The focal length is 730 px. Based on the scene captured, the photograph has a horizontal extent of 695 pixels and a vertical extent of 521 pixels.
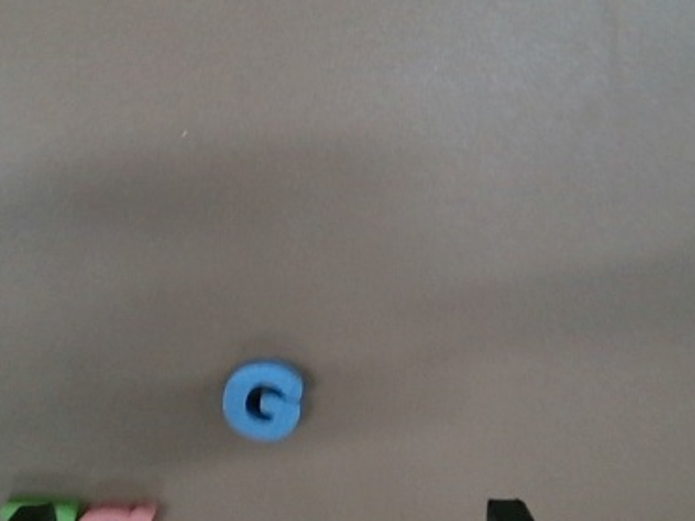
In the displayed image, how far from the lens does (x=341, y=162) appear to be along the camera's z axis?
0.274 metres

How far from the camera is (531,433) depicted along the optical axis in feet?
0.970

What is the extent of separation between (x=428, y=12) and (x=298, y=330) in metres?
0.130

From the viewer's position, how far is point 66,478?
29.8 cm

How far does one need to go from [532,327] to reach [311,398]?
0.092 m

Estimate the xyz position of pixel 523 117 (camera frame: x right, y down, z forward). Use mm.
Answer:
(65, -53, 271)

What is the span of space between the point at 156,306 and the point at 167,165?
0.056 meters

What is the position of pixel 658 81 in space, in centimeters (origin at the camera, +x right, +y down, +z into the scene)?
(11.4, -6.6, 26.9)

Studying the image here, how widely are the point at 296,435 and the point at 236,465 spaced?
0.093 feet

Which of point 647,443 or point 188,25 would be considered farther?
point 647,443

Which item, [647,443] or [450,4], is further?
[647,443]

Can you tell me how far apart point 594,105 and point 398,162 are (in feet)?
0.247

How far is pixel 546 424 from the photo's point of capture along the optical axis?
295 millimetres

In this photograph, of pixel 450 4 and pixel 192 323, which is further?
pixel 192 323

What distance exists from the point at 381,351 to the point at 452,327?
0.030 meters

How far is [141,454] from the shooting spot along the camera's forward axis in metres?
0.296

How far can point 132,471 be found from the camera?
0.298 m

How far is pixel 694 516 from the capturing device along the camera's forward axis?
303mm

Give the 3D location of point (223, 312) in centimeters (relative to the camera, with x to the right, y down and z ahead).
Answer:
(-4.9, 2.0, 28.5)

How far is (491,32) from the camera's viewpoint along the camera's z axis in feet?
0.868

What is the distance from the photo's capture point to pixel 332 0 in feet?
0.859
